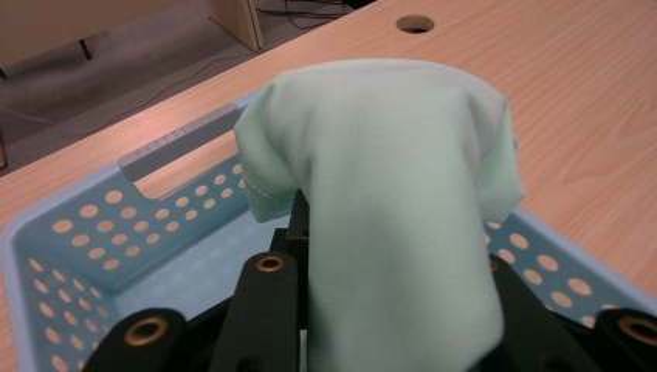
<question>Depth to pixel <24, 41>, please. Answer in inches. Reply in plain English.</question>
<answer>In this image, the depth of pixel <24, 41> is roughly 47.2 inches.</answer>
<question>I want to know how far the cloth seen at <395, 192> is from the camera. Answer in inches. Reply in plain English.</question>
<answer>Measured from the camera, the cloth seen at <395, 192> is 2.6 inches away.</answer>
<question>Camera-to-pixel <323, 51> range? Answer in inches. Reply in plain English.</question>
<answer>Relative to the camera, pixel <323, 51> sits at a depth of 16.2 inches.</answer>
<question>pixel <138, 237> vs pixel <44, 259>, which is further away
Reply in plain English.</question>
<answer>Of pixel <138, 237> and pixel <44, 259>, the one with the larger depth is pixel <138, 237>.</answer>
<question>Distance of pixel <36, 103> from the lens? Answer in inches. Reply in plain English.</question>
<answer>Relative to the camera, pixel <36, 103> sits at a depth of 64.6 inches.</answer>
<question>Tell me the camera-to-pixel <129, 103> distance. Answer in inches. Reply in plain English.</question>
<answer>From where the picture was taken, pixel <129, 103> is about 62.6 inches away.</answer>
